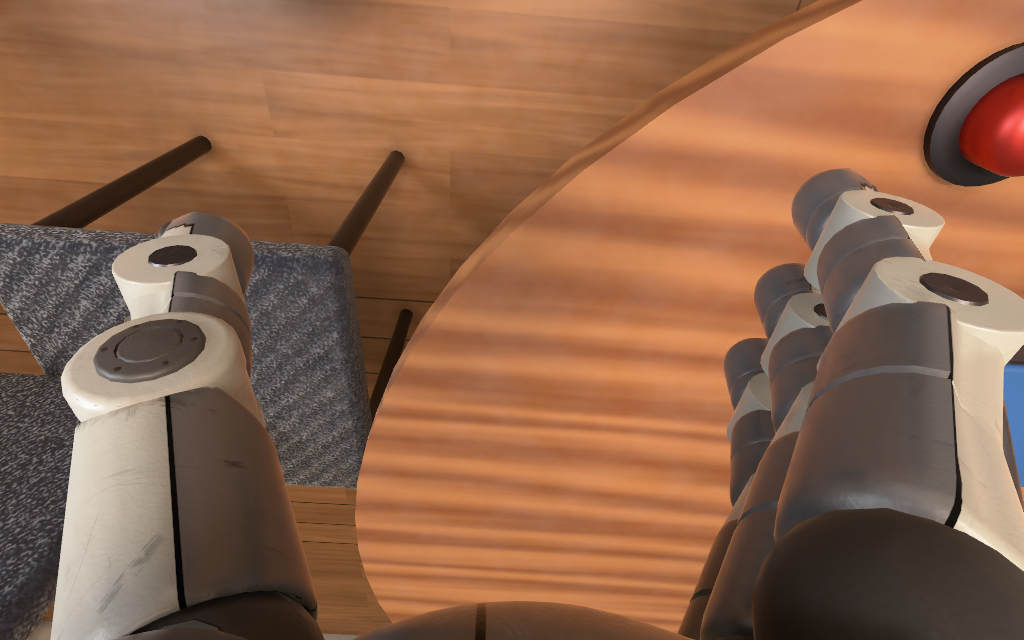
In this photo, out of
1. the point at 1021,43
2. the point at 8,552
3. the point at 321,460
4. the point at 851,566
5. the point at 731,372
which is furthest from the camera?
the point at 321,460

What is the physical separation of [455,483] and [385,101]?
0.812 m

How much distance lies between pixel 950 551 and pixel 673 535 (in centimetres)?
57.1

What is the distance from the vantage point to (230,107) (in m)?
1.015

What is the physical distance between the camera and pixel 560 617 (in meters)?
0.037

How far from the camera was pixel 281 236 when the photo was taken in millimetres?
1182

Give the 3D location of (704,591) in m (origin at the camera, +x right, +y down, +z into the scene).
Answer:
(0.041, 0.058, 0.106)

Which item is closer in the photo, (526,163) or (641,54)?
(641,54)

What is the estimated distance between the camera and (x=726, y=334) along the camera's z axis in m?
0.389

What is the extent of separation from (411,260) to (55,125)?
775 millimetres

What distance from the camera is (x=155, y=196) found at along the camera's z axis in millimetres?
1128

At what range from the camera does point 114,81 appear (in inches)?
38.94

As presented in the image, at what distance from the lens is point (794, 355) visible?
0.122 meters

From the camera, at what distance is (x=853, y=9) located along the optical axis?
263 millimetres

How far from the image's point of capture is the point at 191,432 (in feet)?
0.262

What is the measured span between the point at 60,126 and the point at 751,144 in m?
1.350

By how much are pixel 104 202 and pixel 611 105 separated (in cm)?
90.6

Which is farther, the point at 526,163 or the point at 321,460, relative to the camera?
the point at 526,163

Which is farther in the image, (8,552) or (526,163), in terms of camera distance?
(526,163)

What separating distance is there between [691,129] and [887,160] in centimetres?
12.6

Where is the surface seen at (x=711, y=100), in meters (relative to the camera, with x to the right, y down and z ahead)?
(0.116, -0.128, 0.290)

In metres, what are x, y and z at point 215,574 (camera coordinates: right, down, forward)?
(-0.037, 0.032, 0.063)

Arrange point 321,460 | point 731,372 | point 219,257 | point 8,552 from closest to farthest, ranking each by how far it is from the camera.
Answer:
point 219,257 < point 731,372 < point 8,552 < point 321,460
